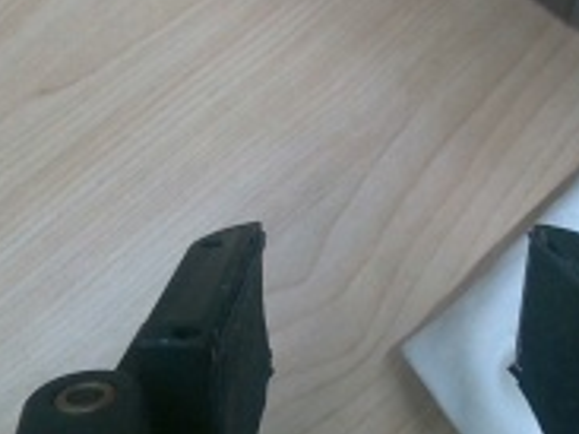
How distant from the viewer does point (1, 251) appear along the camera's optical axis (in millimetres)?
224

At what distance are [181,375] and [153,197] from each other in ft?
0.492

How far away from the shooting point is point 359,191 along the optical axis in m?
0.210

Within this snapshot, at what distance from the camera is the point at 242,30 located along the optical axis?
9.29 inches

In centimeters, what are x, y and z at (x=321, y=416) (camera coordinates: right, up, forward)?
(0.9, -5.6, 18.9)

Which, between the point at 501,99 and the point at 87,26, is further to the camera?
the point at 87,26

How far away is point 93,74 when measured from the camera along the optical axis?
240mm

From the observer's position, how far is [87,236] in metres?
0.221

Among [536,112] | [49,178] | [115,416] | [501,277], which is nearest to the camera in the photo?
[115,416]

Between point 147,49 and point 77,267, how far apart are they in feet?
0.255

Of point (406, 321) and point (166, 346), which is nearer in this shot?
point (166, 346)

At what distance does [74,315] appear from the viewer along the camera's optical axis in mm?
212

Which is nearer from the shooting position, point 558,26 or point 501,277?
point 501,277

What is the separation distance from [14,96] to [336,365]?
0.144 m

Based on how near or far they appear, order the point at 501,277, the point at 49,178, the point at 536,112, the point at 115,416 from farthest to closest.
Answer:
the point at 49,178 > the point at 536,112 > the point at 501,277 > the point at 115,416

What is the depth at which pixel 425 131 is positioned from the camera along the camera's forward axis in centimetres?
21.3

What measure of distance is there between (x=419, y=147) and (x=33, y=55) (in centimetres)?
13.7

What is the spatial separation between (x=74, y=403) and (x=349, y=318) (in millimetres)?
132

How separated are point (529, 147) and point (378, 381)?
0.276 ft

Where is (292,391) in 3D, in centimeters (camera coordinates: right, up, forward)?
(0.1, -5.0, 19.3)

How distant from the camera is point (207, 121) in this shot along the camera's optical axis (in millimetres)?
227

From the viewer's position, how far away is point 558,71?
0.212 metres

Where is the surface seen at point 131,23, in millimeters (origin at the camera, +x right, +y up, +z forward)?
(-54, 66, 244)
